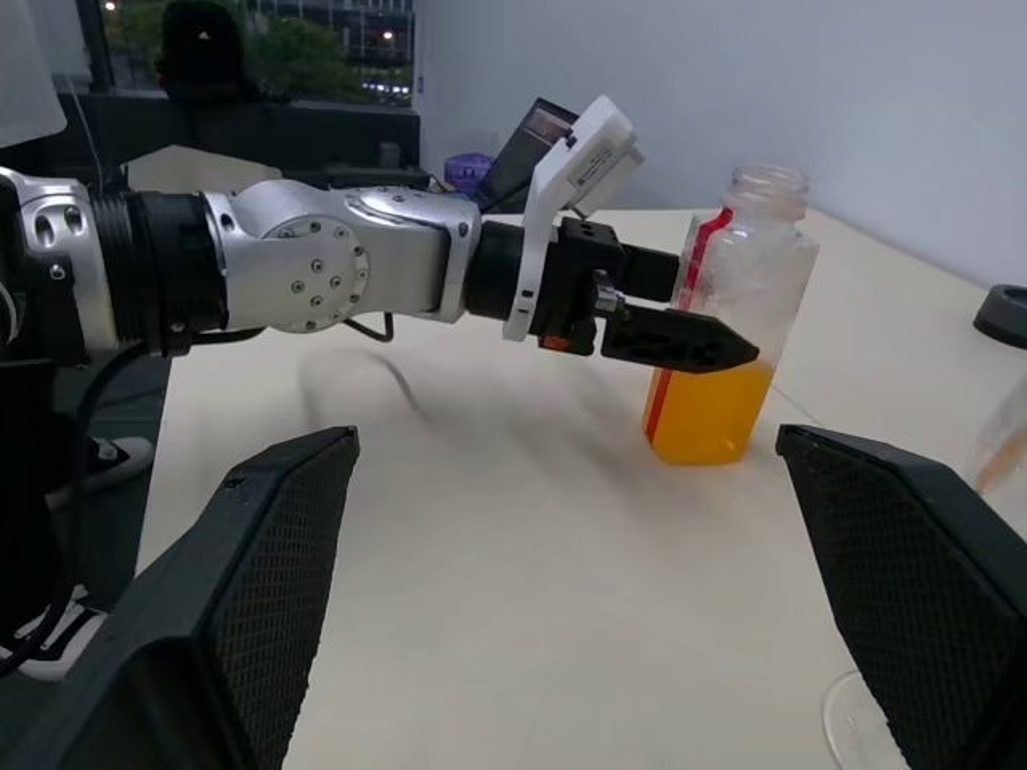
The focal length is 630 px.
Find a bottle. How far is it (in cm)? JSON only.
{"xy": [746, 260], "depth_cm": 28.4}
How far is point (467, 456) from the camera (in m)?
0.34
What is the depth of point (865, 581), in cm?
7.9
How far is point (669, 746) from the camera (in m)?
0.22
